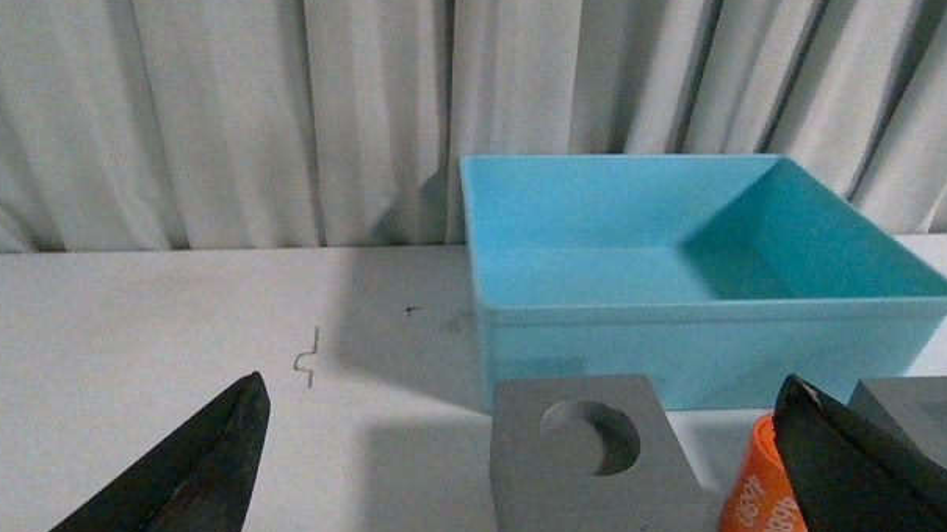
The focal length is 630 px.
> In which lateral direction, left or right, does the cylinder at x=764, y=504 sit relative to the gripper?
right
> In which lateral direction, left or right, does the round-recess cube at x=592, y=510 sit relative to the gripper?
right
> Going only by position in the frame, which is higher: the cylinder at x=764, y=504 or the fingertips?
the fingertips
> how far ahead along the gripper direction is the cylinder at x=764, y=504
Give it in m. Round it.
0.13 meters
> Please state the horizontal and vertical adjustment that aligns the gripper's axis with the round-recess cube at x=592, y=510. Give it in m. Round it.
right 0.05 meters; down 0.17 meters
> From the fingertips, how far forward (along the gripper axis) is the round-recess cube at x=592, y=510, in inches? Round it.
4 inches
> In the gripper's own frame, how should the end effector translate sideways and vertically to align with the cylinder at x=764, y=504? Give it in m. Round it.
right 0.15 meters; down 0.20 meters
